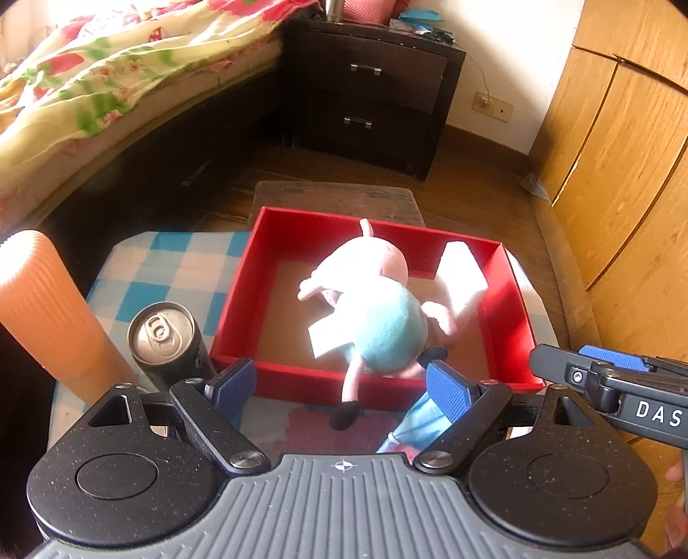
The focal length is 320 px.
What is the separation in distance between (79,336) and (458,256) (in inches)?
11.80

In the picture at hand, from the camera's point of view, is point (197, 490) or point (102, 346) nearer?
point (197, 490)

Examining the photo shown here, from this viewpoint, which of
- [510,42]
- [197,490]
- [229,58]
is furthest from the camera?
[510,42]

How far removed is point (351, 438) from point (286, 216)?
22.7 cm

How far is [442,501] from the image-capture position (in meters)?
0.049

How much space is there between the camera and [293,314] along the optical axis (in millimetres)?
324

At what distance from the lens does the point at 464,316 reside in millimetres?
281

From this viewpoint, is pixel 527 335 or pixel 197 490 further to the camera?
pixel 527 335

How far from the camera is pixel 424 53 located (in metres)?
0.688

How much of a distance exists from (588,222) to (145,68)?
1072mm

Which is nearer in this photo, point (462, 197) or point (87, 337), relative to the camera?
point (87, 337)

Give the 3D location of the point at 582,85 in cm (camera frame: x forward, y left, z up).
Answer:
(67.4, -79.6, 68.4)

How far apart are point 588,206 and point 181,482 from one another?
3.194 ft

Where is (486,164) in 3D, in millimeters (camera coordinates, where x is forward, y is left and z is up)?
(1218, -620, 548)

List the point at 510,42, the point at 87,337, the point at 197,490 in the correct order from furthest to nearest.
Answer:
the point at 510,42
the point at 87,337
the point at 197,490

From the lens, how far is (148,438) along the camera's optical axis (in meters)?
0.061

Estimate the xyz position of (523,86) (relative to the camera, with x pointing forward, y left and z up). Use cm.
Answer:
(93.4, -71.2, 80.8)

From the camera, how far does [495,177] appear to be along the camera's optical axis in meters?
1.156

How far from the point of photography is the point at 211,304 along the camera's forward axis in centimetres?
31.8

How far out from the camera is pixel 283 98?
0.903 m

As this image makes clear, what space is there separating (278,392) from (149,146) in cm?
49.8

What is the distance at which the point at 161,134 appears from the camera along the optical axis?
477mm

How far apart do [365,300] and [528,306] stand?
27.2 cm
